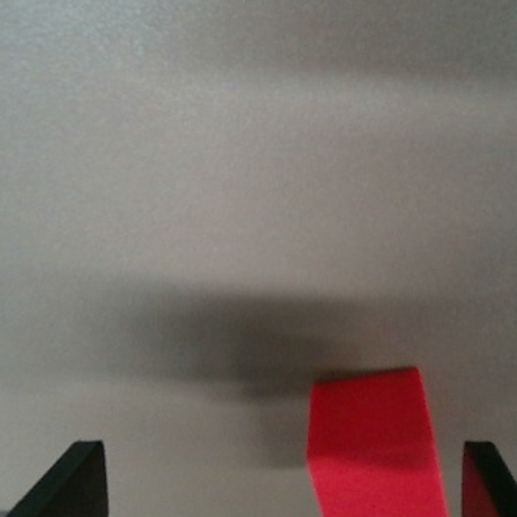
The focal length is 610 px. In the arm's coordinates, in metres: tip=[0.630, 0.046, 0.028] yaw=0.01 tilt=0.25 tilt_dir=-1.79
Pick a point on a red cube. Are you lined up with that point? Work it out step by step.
Red cube: at (378, 458)
Spot straight below the gripper: (297, 410)
Gap right in the picture ≈ 0.025 m
Gap up in the picture ≈ 0.010 m (as if seen from straight overhead; perspective puts the point's pixel below the landing spot)
Picture right, in the arm's axes = (cos(yaw), sin(yaw)) = (cos(0.01), sin(0.01)) = (1.000, 0.010)
Picture up, in the arm's axes = (-sin(yaw), cos(yaw)) = (-0.010, 1.000)
Move = gap right × picture right + gap up × picture up = 0.025 × (1.000, 0.010) + 0.010 × (-0.010, 1.000) = (0.025, 0.010) m
Target = tip + move = (0.630, 0.046) + (0.025, 0.010) = (0.655, 0.056) m
Length of the move = √(0.025² + 0.010²) = 0.027 m
Lined up (within 0.02 m)? 0.027 ≥ 0.02, so no
